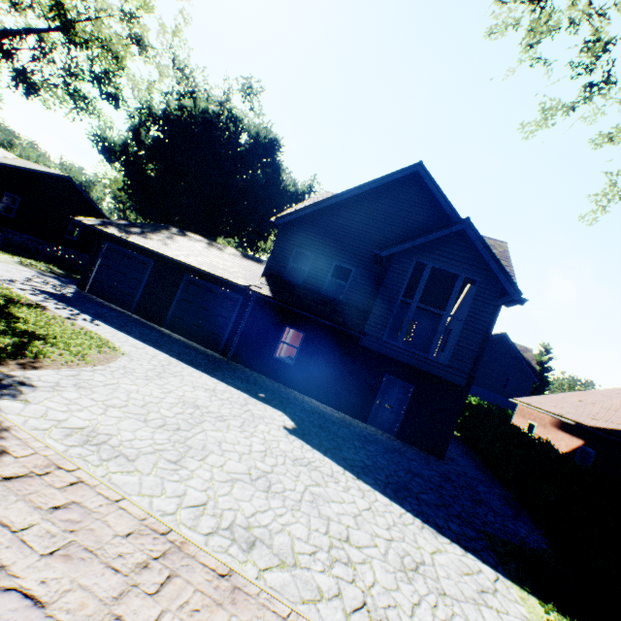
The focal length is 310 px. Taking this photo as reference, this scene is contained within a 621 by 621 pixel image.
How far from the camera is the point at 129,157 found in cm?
3897

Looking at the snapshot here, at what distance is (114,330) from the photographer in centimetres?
1177

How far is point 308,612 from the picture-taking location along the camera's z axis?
11.6ft

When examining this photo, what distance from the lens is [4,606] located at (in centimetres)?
247

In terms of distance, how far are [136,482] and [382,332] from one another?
31.4 ft

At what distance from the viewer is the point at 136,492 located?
169 inches

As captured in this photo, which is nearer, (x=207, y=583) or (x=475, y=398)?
(x=207, y=583)

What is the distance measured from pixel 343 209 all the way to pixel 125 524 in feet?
44.2

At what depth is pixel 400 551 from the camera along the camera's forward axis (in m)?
5.35

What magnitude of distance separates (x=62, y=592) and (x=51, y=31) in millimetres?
24464

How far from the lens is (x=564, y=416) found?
1528 cm

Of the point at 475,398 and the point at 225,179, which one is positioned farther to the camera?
the point at 225,179

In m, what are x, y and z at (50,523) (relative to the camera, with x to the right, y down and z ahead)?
(-2.78, 2.28, 3.33)

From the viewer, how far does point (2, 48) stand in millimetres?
13602

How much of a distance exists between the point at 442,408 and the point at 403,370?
2.12m

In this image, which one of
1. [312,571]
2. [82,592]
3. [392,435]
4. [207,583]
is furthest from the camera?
[392,435]

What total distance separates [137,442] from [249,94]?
1725 inches

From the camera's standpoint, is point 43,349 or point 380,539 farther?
point 43,349

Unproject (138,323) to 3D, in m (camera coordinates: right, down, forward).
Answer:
(-8.06, 0.61, 14.53)

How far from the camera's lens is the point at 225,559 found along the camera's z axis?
3.78 meters

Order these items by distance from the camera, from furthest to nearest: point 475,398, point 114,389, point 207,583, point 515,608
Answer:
1. point 475,398
2. point 114,389
3. point 515,608
4. point 207,583

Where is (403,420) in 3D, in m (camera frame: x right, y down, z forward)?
(3.80, 4.52, 12.74)

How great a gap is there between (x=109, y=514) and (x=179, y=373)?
648 centimetres
